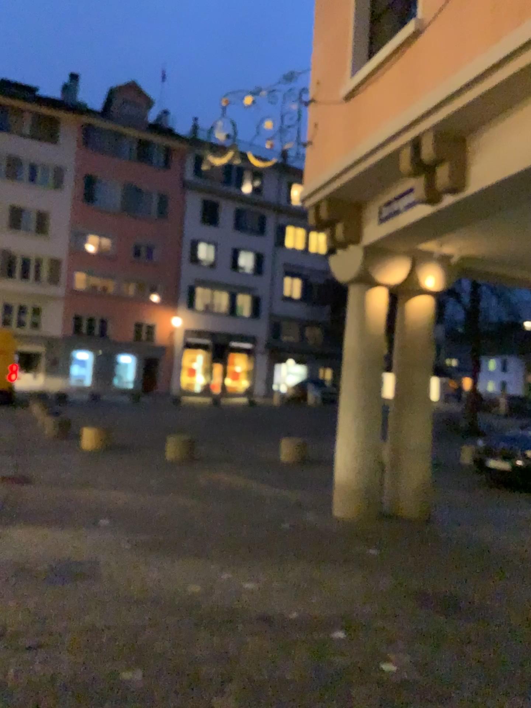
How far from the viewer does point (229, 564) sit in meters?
4.47

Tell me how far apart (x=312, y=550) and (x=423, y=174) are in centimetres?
325

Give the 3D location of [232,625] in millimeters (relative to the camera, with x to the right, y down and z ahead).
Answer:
(-179, 1557, 3336)

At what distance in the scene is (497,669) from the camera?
3002 mm

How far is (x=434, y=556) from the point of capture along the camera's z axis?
4.91 metres

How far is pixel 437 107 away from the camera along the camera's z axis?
4.53 m

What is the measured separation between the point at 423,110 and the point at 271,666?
13.4 ft

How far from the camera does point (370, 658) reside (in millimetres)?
3025

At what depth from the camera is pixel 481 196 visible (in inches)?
177

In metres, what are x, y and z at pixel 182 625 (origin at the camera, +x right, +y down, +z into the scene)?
(-0.45, 1.54, 3.29)

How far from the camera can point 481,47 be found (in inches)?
162

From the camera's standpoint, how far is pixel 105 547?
477 centimetres

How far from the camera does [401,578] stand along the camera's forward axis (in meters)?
4.31

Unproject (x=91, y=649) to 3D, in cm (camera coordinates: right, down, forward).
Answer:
(-85, 149, 293)
